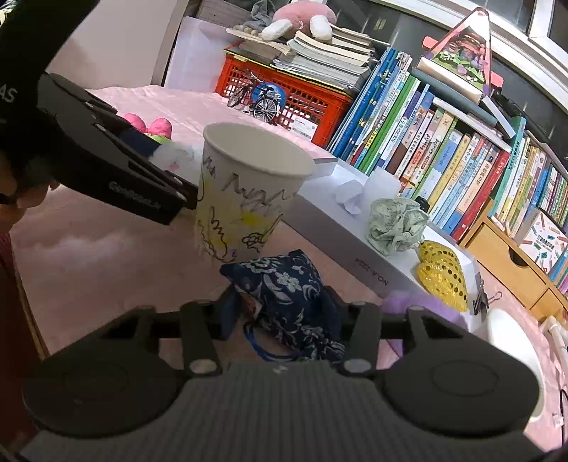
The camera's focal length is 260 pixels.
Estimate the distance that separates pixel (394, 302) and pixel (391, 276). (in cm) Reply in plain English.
It comes to 5.8 cm.

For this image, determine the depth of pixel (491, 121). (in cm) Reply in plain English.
The depth is 37.6 cm.

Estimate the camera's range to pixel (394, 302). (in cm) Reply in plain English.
Around 16.2 cm.

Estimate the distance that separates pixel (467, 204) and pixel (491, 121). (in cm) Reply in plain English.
Around 18.8 cm, point to point.

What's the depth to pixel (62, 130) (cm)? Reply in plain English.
The depth is 7.8 cm.

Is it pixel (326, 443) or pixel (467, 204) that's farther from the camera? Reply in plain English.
It's pixel (467, 204).

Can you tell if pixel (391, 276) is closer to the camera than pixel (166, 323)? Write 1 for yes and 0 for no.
0

